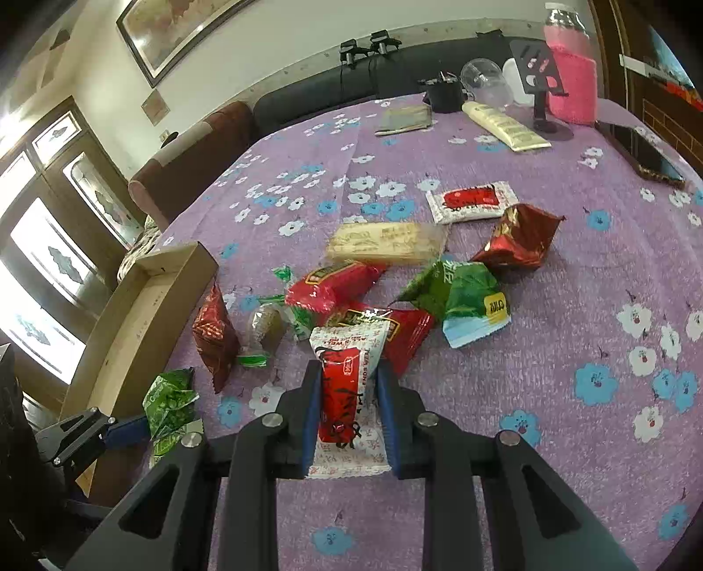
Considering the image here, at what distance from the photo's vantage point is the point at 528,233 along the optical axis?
0.123 meters

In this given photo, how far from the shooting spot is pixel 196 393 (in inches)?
6.43

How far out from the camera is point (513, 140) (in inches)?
8.15

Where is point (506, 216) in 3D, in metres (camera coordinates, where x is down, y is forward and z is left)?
(-0.044, 0.126, -0.086)

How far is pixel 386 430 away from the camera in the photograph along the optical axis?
3.19 inches

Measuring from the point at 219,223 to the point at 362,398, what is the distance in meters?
0.333

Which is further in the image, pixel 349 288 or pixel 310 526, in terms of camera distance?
pixel 349 288

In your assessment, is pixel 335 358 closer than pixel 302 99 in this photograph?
Yes

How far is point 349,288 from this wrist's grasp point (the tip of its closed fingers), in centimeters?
4.5

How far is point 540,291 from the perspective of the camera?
0.125m

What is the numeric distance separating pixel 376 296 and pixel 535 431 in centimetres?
11.8

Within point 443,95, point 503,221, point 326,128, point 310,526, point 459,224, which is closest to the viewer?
point 310,526

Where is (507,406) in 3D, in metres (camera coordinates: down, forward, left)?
(0.050, 0.100, -0.071)

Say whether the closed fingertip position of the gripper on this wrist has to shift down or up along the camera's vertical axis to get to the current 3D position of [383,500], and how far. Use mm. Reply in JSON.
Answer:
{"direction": "down", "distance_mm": 53}

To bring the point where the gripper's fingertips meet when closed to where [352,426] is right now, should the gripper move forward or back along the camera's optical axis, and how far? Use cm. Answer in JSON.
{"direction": "back", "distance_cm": 2.6}

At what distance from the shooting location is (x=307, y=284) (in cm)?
14.3

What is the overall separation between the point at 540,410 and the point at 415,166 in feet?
0.786

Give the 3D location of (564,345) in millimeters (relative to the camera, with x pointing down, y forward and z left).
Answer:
(24, 102, -107)

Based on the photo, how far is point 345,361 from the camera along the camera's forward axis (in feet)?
0.361

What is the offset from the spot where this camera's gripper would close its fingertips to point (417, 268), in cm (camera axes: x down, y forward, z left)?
(-5.5, 3.8, -4.1)

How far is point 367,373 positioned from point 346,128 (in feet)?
1.486

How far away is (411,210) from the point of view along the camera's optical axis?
0.667 feet

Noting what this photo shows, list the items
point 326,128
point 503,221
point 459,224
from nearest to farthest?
point 503,221, point 459,224, point 326,128

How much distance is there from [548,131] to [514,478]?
362 mm

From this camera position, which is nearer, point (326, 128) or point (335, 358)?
point (335, 358)

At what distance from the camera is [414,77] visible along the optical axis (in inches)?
36.47

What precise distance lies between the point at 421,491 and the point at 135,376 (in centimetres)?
24.0
